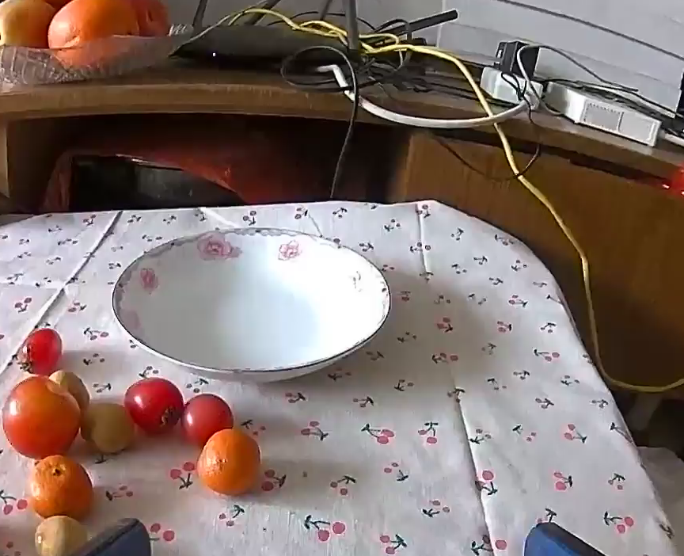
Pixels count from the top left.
Q: Less than 0.8 metres between the lens and the point at [271, 202]?
A: Yes
Q: How far from the camera would you say the point at [325, 103] is? Answer in m.
A: 0.516 metres
Q: Give the depth of the point at [495, 166] relative to the camera. Answer in m.
A: 0.540 metres
Q: what is distance between the point at [549, 161] and the point at [198, 335]
Answer in m.
A: 0.364 metres
Q: what's the real distance the point at [495, 166] to the point at [325, 103]
Answer in m.
A: 0.166 metres
Q: The point at [198, 335] — depth? Answer in m.
A: 0.381 metres
Q: the point at [54, 173] or the point at [394, 13] nearer to camera
A: The point at [54, 173]
